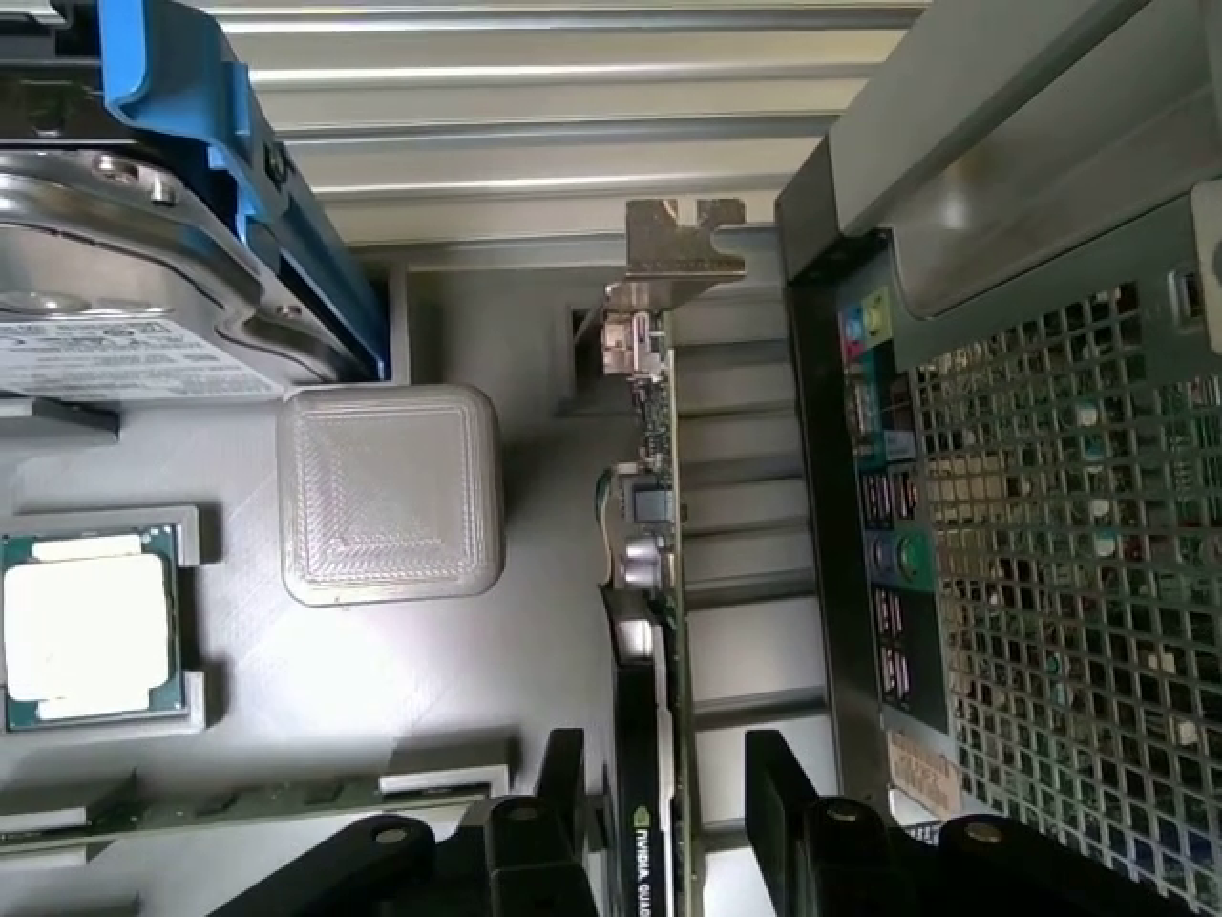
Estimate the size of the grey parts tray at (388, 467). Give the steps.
Physical span ≈ 2.8 cm
Edge pixels: (281, 498), (500, 488)
Span in the image = √((500 − 281)² + (498 − 488)²) = 219 px
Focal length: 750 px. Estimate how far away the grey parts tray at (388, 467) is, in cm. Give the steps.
Distance from the camera = focal length × physical span ÷ span in the image = 750 × 2.8 ÷ 219 = 9.6 cm
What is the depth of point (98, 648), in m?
0.21
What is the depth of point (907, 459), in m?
0.20
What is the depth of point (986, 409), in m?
0.17
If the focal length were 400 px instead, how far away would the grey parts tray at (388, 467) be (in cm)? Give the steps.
Distance from the camera = focal length × physical span ÷ span in the image = 400 × 2.8 ÷ 219 = 5.1 cm
